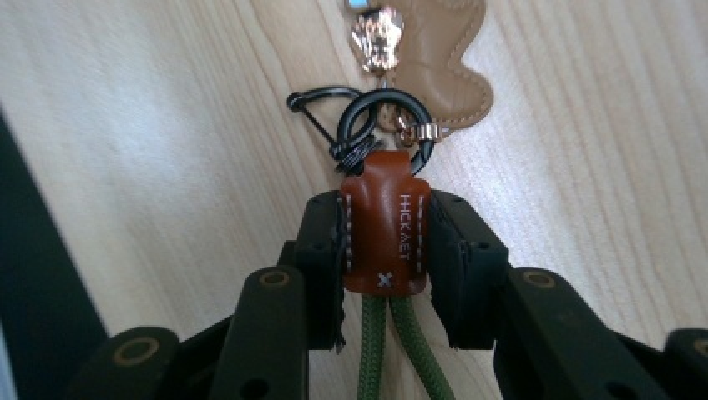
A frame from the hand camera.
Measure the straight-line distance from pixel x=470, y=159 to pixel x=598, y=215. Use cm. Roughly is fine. approx. 4 centimeters
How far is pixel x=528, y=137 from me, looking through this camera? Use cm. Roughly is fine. approx. 11 centimeters
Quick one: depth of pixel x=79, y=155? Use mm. approx. 118 millimeters
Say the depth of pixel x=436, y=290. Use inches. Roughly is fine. approx. 3 inches
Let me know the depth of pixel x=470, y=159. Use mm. approx. 113 millimeters
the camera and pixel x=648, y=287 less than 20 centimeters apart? yes
